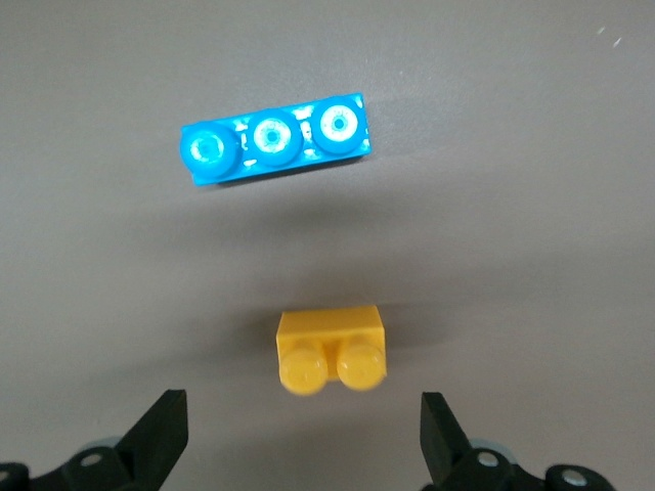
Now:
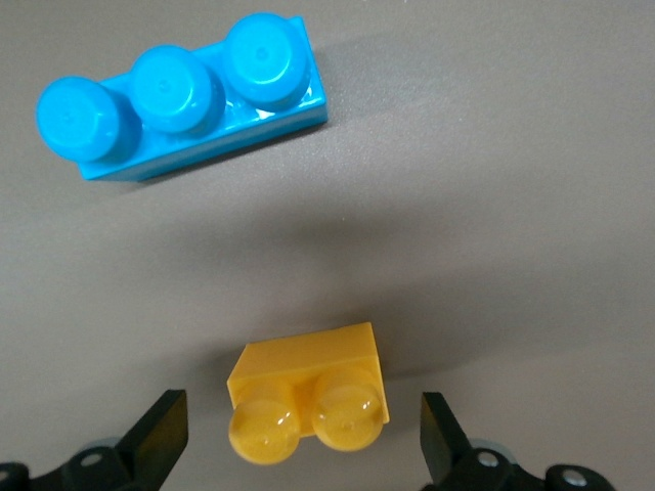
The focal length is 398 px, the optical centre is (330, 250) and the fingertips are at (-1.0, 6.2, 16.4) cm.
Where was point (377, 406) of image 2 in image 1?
[382, 363]
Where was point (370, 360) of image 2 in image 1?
[378, 331]
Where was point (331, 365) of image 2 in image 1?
[350, 332]
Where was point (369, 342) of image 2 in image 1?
[377, 319]
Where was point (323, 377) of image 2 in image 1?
[344, 340]
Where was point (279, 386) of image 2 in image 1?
[313, 342]
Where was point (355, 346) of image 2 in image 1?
[366, 320]
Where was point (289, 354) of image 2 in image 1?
[317, 322]
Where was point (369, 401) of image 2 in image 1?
[378, 358]
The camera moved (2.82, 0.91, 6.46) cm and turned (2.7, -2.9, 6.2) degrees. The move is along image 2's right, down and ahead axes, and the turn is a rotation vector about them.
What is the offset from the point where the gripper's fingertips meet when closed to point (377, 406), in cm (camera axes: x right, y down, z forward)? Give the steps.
In image 1: (382, 363)
Lens distortion: small
Corrected for the turn = (382, 363) rotated by (-2.7, 2.9, -6.2) degrees = (417, 377)
Shift in x = 417 - 377 = 40 px
Pixels from centre = 417 - 330 = 87 px
Depth = (focal length * move right - pixels from centre * move ahead) / shift = (398 * 2.82 - 87 * 6.46) / 40 = (1122.36 - 562.02) / 40 = 560.34 / 40 = 14.0 cm
Right of the camera = (x - centre x) * depth / focal length = (377 - 330) * 14.0 / 398 = 1.7 cm
Down from the camera = (y - centre y) * depth / focal length = (406 - 250) * 14.0 / 398 = 5.5 cm
From the fingertips = (right, down, depth) - fingertips = (1.7, 5.5, 14.0) - (-1.0, 6.2, 16.4) = (2.7, -0.7, -2.4) cm
Between the fingers? maybe
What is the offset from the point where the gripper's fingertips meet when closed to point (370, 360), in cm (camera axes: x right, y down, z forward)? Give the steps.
In image 1: (378, 331)
Lens distortion: small
Corrected for the turn = (378, 331) rotated by (-2.7, 2.9, -6.2) degrees = (409, 345)
Shift in x = 409 - 370 = 39 px
Pixels from centre = 409 - 330 = 79 px
Depth = (focal length * move right - pixels from centre * move ahead) / shift = (398 * 2.82 - 79 * 6.46) / 39 = (1122.36 - 510.34) / 39 = 612.02 / 39 = 15.7 cm
Right of the camera = (x - centre x) * depth / focal length = (370 - 330) * 15.7 / 398 = 1.6 cm
Down from the camera = (y - centre y) * depth / focal length = (360 - 250) * 15.7 / 398 = 4.3 cm
From the fingertips = (right, down, depth) - fingertips = (1.6, 4.3, 15.7) - (-1.0, 6.2, 16.4) = (2.6, -1.9, -0.7) cm
Between the fingers? no
